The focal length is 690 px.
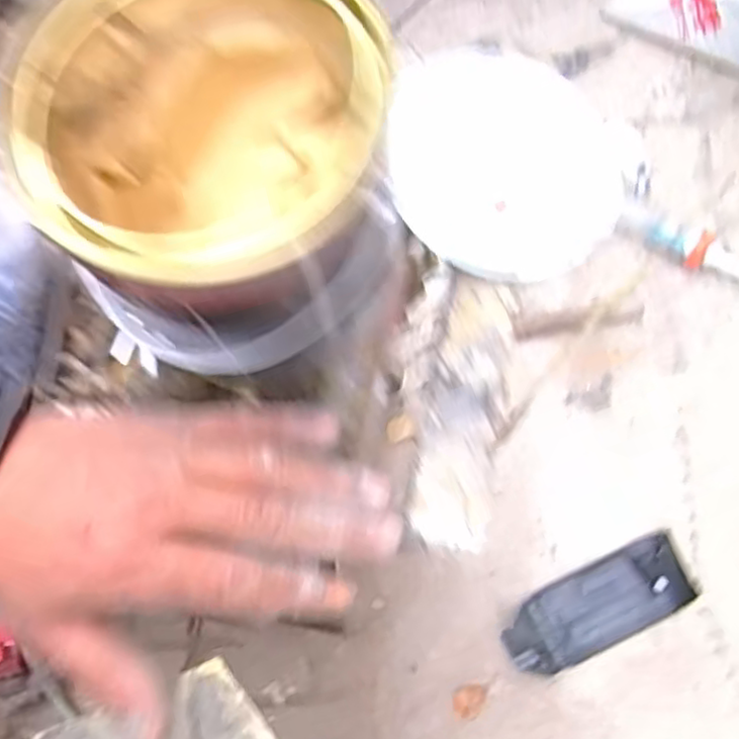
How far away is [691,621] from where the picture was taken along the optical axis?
42.68 inches

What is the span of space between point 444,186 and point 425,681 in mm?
946

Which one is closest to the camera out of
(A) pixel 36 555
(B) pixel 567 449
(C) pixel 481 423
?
(A) pixel 36 555

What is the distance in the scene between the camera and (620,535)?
1.142 meters

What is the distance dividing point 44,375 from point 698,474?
41.31 inches

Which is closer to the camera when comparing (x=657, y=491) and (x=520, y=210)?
(x=520, y=210)

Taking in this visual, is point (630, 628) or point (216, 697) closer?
point (216, 697)

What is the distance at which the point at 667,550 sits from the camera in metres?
1.102

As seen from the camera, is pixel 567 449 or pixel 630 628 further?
pixel 567 449

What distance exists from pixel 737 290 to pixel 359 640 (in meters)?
0.878

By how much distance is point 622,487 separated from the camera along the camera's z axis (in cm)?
116.8

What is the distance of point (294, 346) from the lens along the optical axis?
1.021ft

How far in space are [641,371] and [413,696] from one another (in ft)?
2.182

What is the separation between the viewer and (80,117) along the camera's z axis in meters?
0.323

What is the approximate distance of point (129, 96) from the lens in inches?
13.56

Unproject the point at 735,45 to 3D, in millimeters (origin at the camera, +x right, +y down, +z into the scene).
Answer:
(675, -598, 1280)

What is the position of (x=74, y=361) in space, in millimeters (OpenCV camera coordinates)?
(-175, -5, 405)

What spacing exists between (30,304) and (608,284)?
107.5 centimetres

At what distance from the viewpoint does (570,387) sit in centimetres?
123.7

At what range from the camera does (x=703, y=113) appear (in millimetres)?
1329

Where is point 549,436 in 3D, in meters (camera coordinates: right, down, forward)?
(0.315, 0.117, 1.223)

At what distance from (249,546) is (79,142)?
199mm

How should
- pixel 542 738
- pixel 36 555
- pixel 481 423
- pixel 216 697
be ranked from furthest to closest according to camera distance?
pixel 542 738 → pixel 481 423 → pixel 216 697 → pixel 36 555
